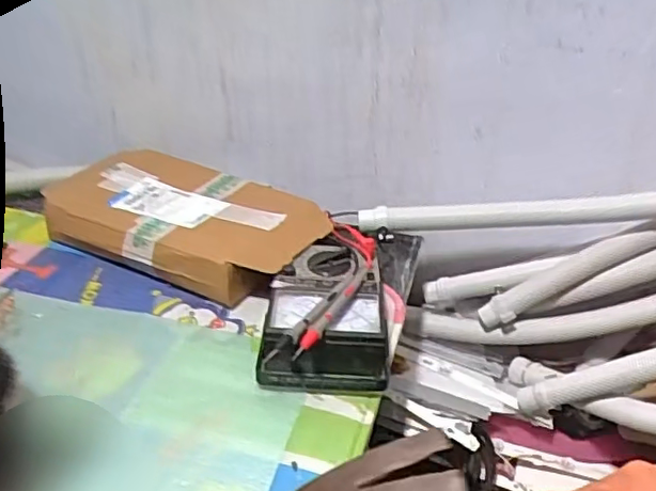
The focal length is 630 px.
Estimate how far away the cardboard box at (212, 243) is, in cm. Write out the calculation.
Opposite edges: (58, 181), (289, 262)
True span ≈ 29.1 cm
Apparent span = sqrt((289 - 58)^2 + (262 - 181)^2) = 245 px
Distance from the camera = focal length * true span / apparent span = 630 * 29.1 / 245 = 74.8 cm
